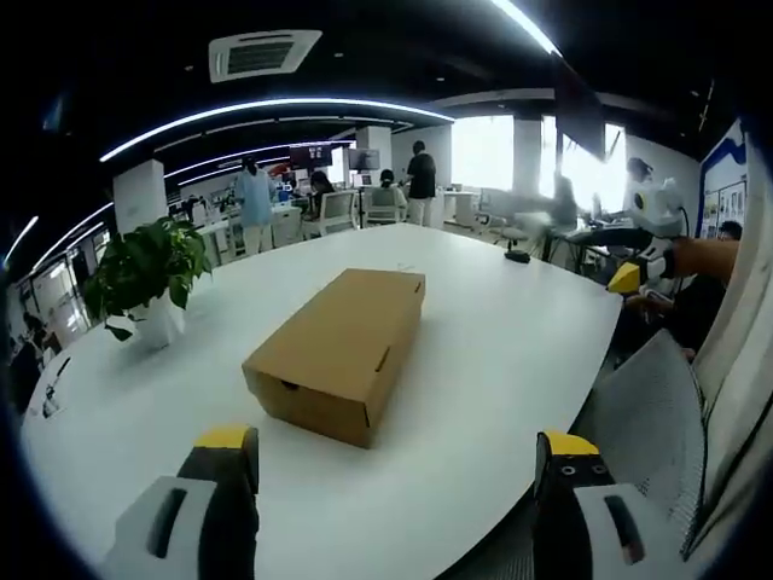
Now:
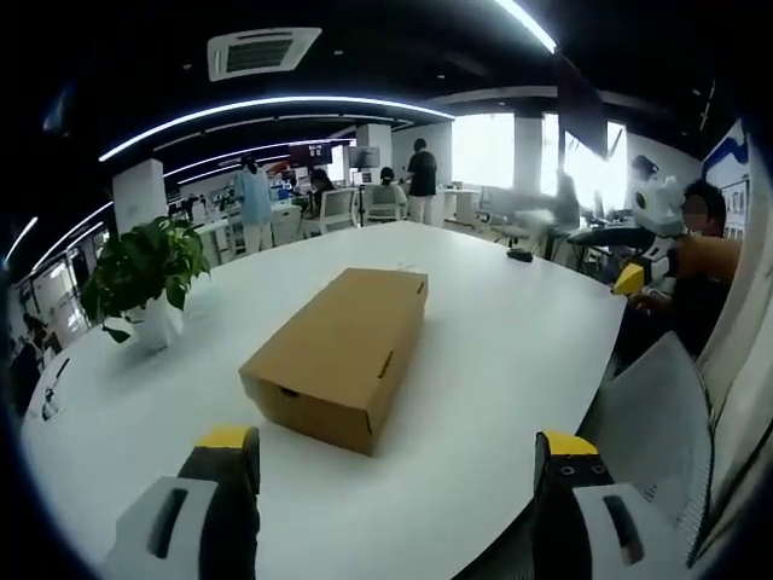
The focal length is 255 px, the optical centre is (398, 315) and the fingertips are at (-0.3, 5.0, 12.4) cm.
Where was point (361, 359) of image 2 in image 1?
[360, 354]
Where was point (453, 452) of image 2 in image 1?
[450, 446]
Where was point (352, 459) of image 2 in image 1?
[350, 452]
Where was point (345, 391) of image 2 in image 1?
[344, 384]
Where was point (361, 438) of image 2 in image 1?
[359, 431]
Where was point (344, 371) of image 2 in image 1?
[344, 365]
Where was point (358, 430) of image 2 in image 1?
[356, 425]
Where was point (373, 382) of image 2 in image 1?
[371, 375]
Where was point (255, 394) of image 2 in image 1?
[256, 387]
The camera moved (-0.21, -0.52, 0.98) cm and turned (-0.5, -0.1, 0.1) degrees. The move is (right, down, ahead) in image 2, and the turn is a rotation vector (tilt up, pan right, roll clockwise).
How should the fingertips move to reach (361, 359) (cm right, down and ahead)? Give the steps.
In image 1: (360, 354)
Lens distortion: small
Corrected for the turn = (360, 354) rotated by (0.5, 0.1, -0.1) degrees = (361, 352)
Disparity in y = 352 - 359 = -7 px, too small to triangulate
Depth ~ 25.5 cm
Right of the camera = (x - centre x) * depth / focal length = (361 - 398) * 25.5 / 255 = -3.7 cm
Down from the camera = (y - centre y) * depth / focal length = (359 - 315) * 25.5 / 255 = 4.4 cm
Offset = (right, down, depth) - fingertips = (-3.7, 4.4, 25.5) - (-0.3, 5.0, 12.4) = (-3.4, -0.6, 13.1) cm
Between the fingers? no
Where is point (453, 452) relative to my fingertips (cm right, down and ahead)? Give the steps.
In image 1: (450, 446)
Lens distortion: too large to triangulate
Depth ~ 25.1 cm
Right of the camera ~ 6.1 cm
Down from the camera ~ 15.3 cm
Offset = (right, down, depth) - fingertips = (6.1, 15.3, 25.1) - (-0.3, 5.0, 12.4) = (6.4, 10.3, 12.7) cm
Between the fingers? no
